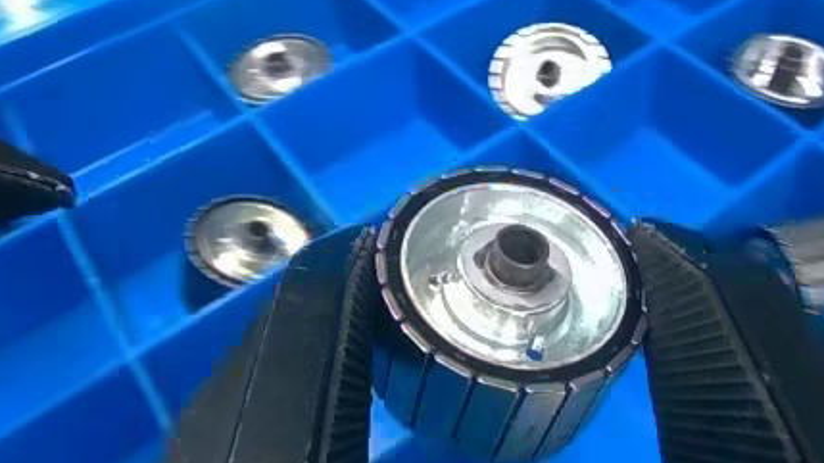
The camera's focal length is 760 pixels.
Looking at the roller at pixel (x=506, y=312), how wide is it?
I'd estimate 3.1 centimeters.
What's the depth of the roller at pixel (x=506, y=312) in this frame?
About 8.9 centimeters from the camera.
